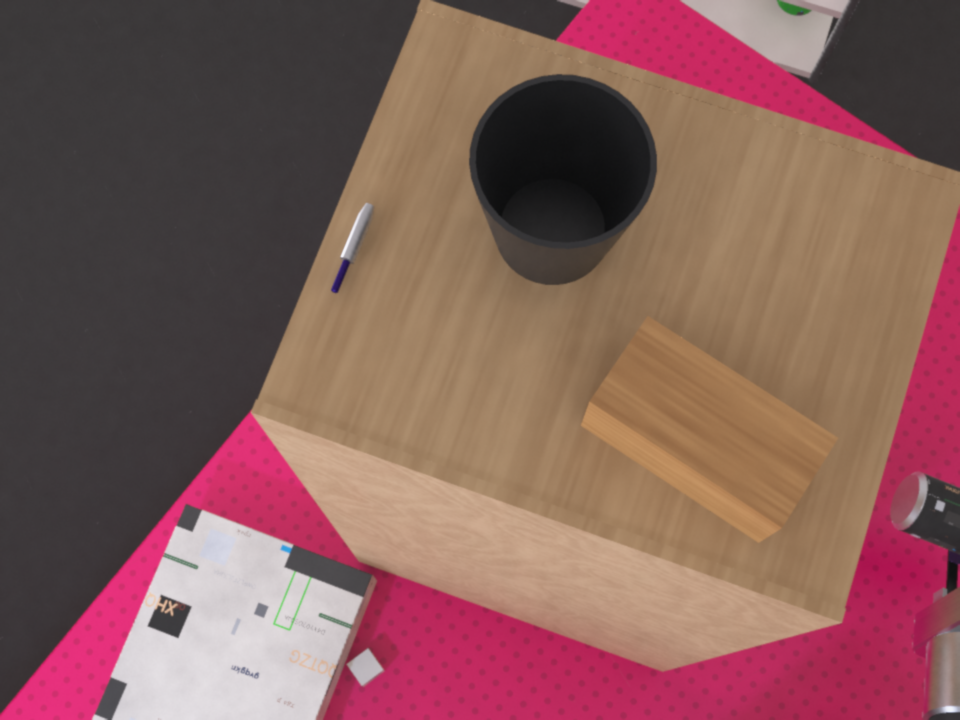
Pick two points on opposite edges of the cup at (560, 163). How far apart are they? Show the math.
True size ≈ 9.0 cm
Endpoints: (496, 243), (619, 92)
Apparent size = √((619 - 496)² + (243 - 92)²) = 195 px
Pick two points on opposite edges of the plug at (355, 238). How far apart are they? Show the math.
True size ≈ 5.0 cm
Endpoints: (333, 292), (370, 204)
Apparent size = √((370 - 333)² + (292 - 204)²) = 95 px
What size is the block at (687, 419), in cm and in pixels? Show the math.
True size ≈ 10.3 cm
Endpoints: (611, 370), (803, 493)
Apparent size = √((803 - 611)² + (493 - 370)²) = 228 px
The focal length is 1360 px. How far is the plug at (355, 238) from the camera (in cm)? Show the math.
Distance = focal length × true size / apparent size = 1360 × 5.0 / 95 = 71.6 cm
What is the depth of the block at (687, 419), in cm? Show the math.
Distance = focal length × true size / apparent size = 1360 × 10.3 / 228 = 61.4 cm
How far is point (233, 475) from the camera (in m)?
1.319
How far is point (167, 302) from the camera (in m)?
2.063
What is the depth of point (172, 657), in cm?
121.7
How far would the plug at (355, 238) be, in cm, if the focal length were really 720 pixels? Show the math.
Distance = focal length × true size / apparent size = 720 × 5.0 / 95 = 37.9 cm
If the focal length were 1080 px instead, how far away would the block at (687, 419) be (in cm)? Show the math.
Distance = focal length × true size / apparent size = 1080 × 10.3 / 228 = 48.8 cm
